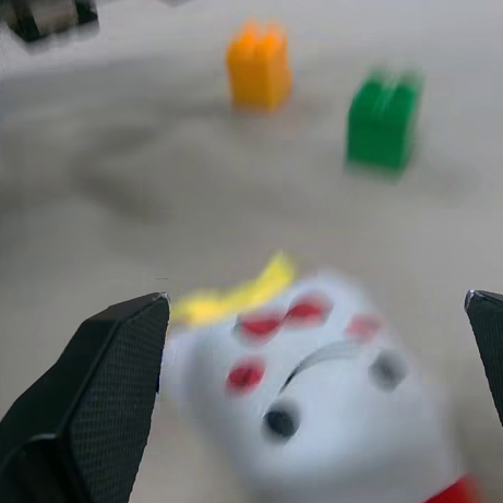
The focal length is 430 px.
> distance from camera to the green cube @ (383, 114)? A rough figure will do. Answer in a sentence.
The green cube @ (383, 114) is at a depth of 8 in.
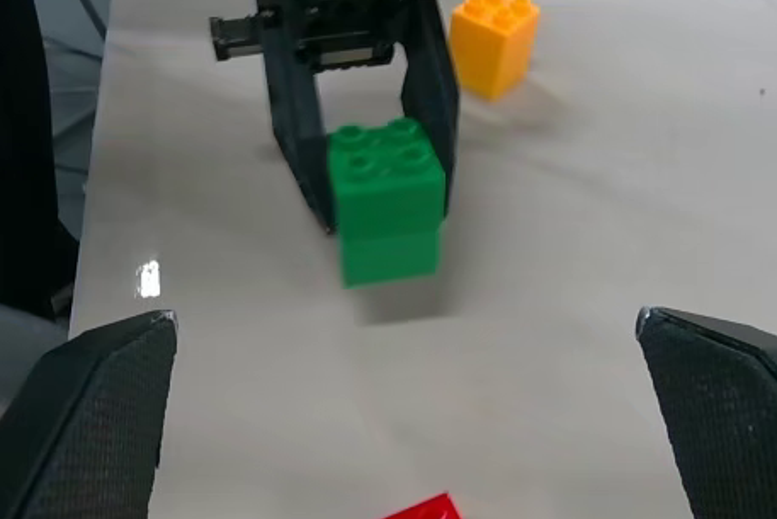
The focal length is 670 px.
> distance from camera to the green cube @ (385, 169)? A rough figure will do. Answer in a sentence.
The green cube @ (385, 169) is at a depth of 8 in.
